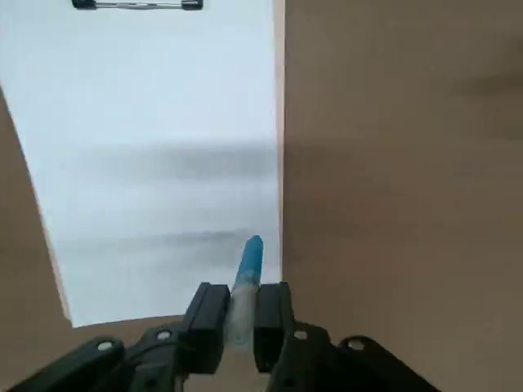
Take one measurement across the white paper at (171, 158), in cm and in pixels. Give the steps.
Real size ≈ 21.4 cm
Opposite edges: (28, 163), (277, 155)
Apparent size = √((277 - 28)² + (163 - 155)²) = 249 px
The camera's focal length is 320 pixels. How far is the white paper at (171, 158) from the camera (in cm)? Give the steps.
Depth = focal length · real size / apparent size = 320 · 21.4 / 249 = 27.5 cm
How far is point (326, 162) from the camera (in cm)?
29.6
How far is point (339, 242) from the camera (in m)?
0.32
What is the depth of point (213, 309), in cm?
11.7
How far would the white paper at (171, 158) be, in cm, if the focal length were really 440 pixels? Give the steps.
Depth = focal length · real size / apparent size = 440 · 21.4 / 249 = 37.8 cm
